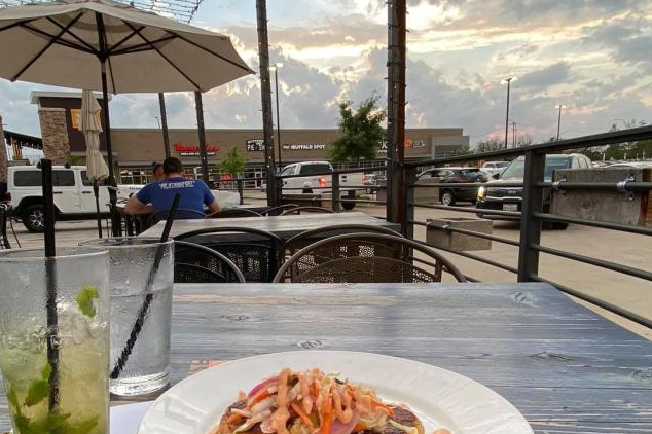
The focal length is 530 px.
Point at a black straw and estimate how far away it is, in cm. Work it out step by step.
Position in the image: (50, 281)
Edge pixels: (46, 159), (55, 408)
Size in pixels = √((55 - 46)² + (408 - 159)²) = 249 px
Actual size ≈ 16.1 cm
Distance = focal length · actual size / size in pixels = 530 · 16.1 / 249 = 34.3 cm
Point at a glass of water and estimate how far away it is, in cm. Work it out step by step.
Position in the image: (139, 313)
Edge pixels: (137, 239), (141, 393)
Size in pixels = √((141 - 137)² + (393 - 239)²) = 154 px
Actual size ≈ 14.0 cm
Distance = focal length · actual size / size in pixels = 530 · 14.0 / 154 = 48.2 cm
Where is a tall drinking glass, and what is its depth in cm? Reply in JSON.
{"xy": [57, 371], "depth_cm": 34.1}
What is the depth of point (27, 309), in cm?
33.5
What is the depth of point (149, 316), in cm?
48.4
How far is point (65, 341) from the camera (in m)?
0.345
